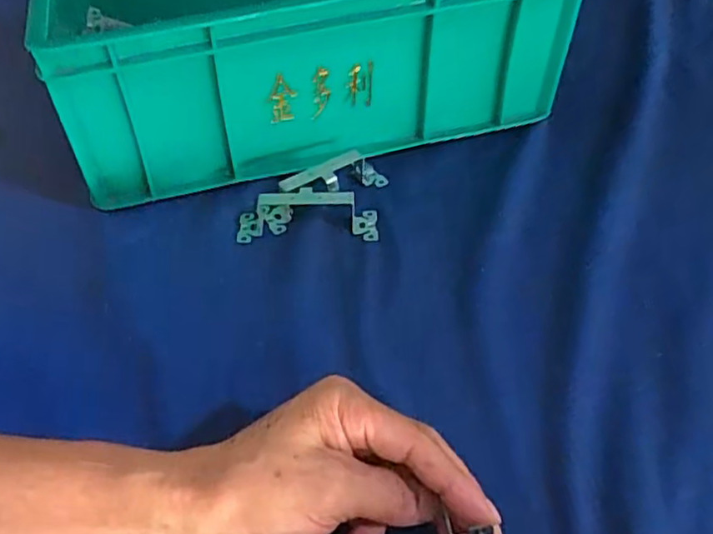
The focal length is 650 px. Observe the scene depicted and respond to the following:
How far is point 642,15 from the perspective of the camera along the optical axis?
70.0 centimetres

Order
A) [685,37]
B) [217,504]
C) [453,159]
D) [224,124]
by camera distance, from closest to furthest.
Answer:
[217,504] < [224,124] < [453,159] < [685,37]

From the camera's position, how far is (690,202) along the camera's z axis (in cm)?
49.9

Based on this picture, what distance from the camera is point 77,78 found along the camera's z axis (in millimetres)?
422

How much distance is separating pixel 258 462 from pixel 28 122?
4.002 feet

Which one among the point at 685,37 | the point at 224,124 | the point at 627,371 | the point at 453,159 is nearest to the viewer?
the point at 627,371

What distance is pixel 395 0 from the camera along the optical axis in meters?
0.44

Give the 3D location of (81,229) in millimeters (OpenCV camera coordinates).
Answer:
(-225, -31, 511)

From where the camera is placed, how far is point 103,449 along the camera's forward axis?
30.3 centimetres

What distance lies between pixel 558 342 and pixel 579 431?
6.1cm

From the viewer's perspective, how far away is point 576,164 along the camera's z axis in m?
0.53

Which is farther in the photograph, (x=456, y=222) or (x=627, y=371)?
(x=456, y=222)

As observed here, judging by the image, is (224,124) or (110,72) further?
(224,124)

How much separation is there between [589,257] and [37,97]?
1.13 meters

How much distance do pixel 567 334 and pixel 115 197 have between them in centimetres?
34.9

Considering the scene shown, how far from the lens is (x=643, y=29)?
27.17 inches

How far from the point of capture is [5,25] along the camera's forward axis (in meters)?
1.10

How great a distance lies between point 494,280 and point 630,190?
5.22 inches

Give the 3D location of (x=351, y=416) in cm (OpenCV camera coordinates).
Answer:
(-0.3, 6.8, 29.8)

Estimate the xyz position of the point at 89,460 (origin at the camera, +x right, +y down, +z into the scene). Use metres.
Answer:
(-0.126, 0.091, 0.298)

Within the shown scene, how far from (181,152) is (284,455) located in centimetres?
29.0

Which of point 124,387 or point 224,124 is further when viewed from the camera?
point 124,387

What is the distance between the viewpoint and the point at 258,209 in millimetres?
489
